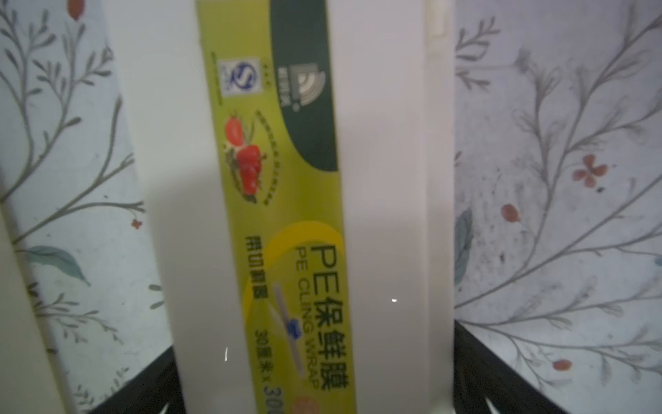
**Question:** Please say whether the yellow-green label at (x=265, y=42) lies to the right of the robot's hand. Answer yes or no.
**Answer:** No

